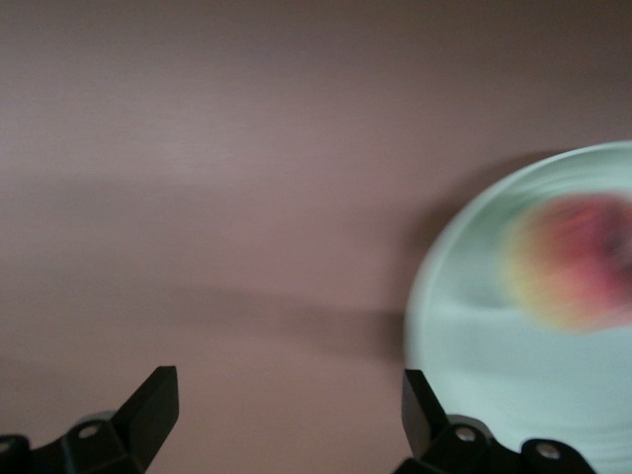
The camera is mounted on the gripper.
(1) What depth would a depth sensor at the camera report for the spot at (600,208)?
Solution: About 9 inches
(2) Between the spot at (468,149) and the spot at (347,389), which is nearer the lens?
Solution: The spot at (468,149)
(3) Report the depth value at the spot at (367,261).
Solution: About 10 inches
